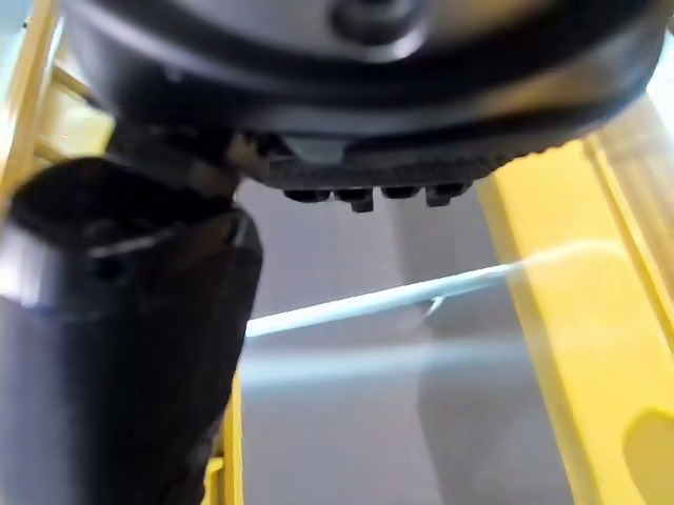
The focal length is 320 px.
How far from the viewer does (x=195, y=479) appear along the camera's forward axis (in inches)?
2.85

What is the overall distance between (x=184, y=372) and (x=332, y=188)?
0.054 m

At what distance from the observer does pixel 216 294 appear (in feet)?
0.202

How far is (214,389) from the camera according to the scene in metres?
0.069

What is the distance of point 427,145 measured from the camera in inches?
2.26

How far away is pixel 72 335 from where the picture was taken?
0.047 metres

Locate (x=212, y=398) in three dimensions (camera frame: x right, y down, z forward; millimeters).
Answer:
(-28, 30, 69)

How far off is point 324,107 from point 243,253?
32 millimetres

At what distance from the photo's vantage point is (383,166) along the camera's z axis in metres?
0.068

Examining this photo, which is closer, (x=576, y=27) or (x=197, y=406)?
(x=576, y=27)

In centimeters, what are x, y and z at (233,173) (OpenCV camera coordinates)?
(-2.1, -1.6, 6.0)

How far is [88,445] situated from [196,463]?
2.5 centimetres

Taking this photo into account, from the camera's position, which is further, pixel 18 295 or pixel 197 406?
pixel 197 406

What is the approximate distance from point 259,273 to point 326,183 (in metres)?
0.027

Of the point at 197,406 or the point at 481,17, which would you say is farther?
the point at 197,406

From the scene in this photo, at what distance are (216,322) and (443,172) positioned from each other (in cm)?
5.7

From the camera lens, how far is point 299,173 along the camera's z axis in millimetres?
72

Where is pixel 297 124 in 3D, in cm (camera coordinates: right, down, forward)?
(-0.8, -2.3, 5.3)

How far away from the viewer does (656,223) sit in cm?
19.6

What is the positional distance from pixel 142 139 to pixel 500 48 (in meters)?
0.057

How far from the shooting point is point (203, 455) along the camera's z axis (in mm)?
73
